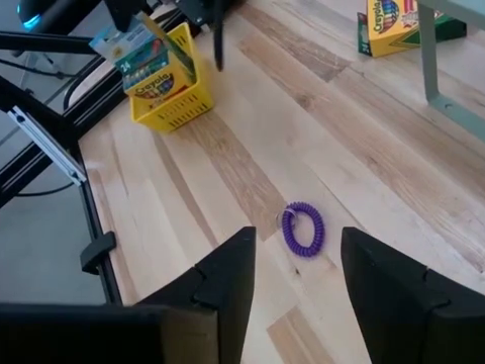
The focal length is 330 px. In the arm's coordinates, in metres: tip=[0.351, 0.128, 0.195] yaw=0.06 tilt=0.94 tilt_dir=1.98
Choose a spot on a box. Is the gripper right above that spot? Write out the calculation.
Box: at (390, 36)
Going straight down, the gripper lands at: (387, 314)
Offset right in the image ≈ 0.056 m
Offset up in the image ≈ 0.285 m
Image right, in the arm's axes = (cos(yaw), sin(yaw)) = (cos(0.06), sin(0.06)) = (0.998, 0.060)
Image up, in the arm's axes = (-sin(yaw), cos(yaw)) = (-0.060, 0.998)
Move = offset right × image right + offset up × image up = 0.056 × (0.998, 0.060) + 0.285 × (-0.060, 0.998) = (0.039, 0.288) m
New position = tip + move = (0.351, 0.128) + (0.039, 0.288) = (0.390, 0.416) m
Length of the move = √(0.039² + 0.288²) = 0.291 m
Lined up (within 0.02 m)? 0.291 ≥ 0.02, so no
